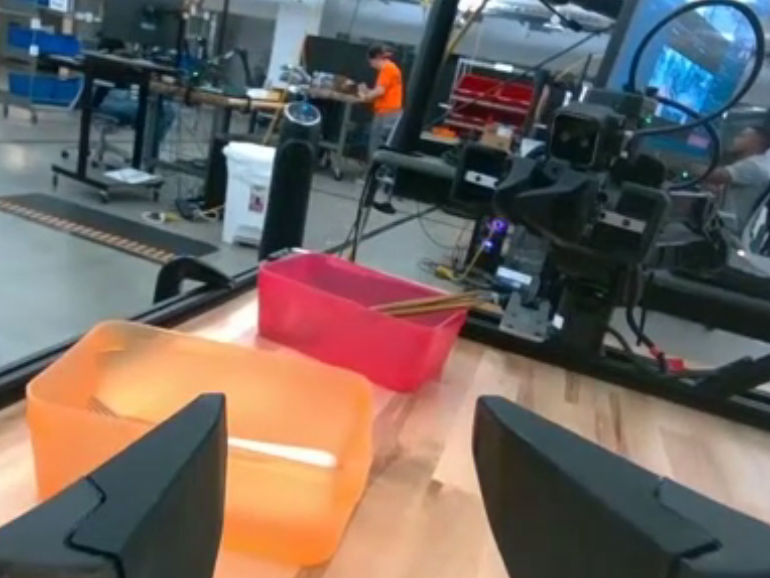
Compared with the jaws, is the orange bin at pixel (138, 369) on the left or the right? Left, I think.
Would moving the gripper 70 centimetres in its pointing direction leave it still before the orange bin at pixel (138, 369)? nope
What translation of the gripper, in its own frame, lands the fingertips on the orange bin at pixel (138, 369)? Move the gripper 11.7 centimetres left, 13.6 centimetres down and 30.7 centimetres forward.
